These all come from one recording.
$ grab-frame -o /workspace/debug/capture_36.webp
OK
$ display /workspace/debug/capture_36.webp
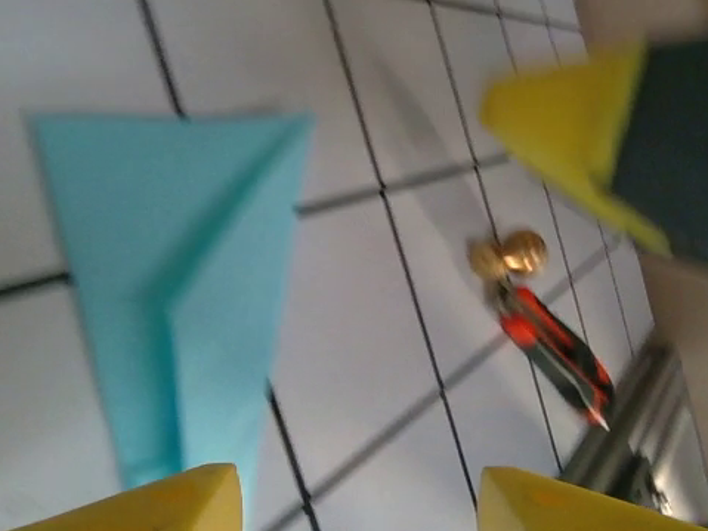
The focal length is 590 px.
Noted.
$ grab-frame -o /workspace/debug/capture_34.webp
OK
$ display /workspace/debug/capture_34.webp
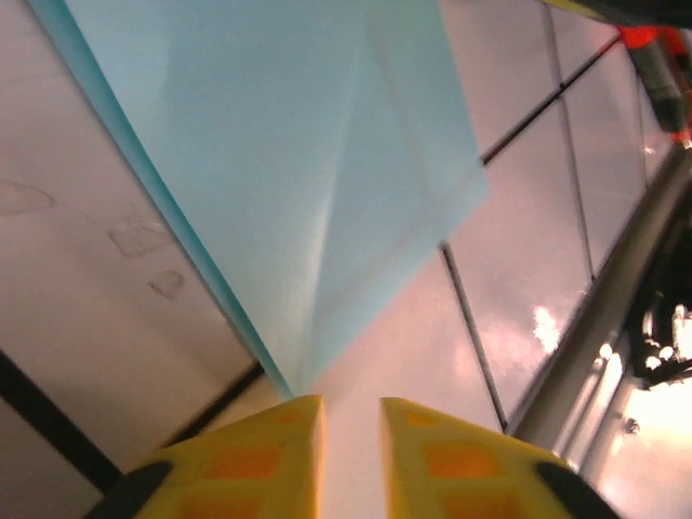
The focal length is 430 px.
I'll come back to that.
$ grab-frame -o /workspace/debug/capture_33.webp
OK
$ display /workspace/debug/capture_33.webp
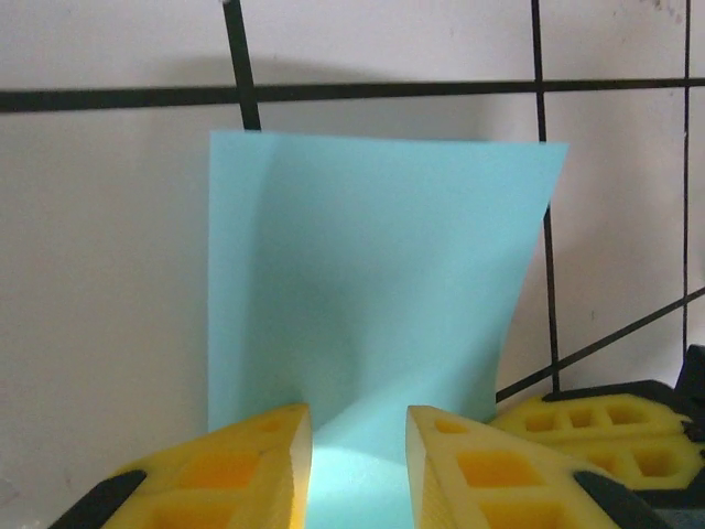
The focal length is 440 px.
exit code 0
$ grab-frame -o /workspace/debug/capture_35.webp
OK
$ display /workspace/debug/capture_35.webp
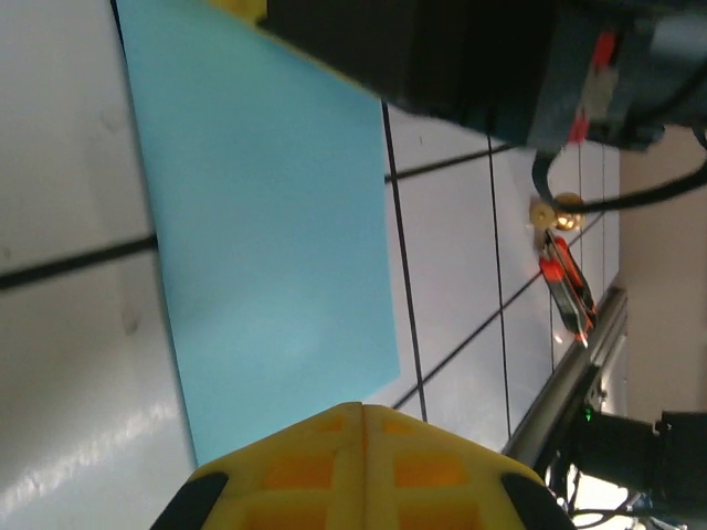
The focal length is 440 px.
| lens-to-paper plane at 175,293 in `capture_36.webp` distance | 18.2 centimetres |
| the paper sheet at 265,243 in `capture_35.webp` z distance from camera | 13.7 centimetres |
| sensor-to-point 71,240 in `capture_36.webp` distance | 16.0 centimetres |
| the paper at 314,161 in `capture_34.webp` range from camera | 9.7 centimetres |
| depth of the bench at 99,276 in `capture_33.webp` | 8.5 centimetres |
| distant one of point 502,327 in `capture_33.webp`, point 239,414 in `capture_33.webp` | Point 502,327 in `capture_33.webp` |
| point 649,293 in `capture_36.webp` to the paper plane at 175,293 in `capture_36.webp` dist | 60.1 centimetres |
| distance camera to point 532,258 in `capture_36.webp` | 33.1 centimetres |
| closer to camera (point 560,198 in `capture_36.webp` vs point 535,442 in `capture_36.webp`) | Point 535,442 in `capture_36.webp` |
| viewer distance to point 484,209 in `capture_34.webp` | 14.6 centimetres |
